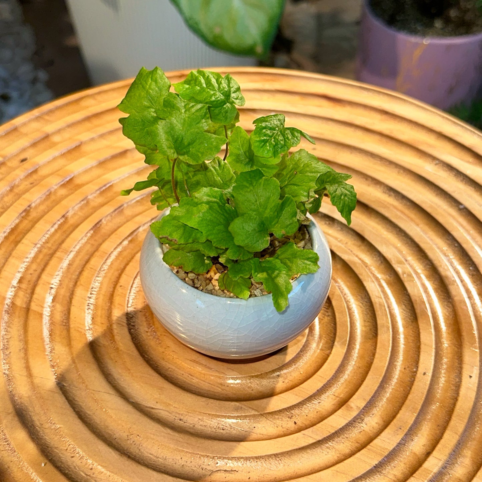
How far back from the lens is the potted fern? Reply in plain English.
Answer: It's about 38.9 cm away.
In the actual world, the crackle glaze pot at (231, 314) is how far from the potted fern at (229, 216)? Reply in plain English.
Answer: Approximately 5.1 cm.
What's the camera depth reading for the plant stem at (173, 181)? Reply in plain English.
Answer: The depth is 40.3 cm.
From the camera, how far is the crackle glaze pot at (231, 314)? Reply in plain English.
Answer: Depth: 40.6 cm.
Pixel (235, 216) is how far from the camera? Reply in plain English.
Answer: Looks like 39.1 cm.
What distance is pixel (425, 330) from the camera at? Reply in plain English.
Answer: Looks like 46.7 cm.
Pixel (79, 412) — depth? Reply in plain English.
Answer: I'd estimate 42.6 cm.
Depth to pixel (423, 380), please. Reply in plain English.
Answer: It's 44.4 cm away.
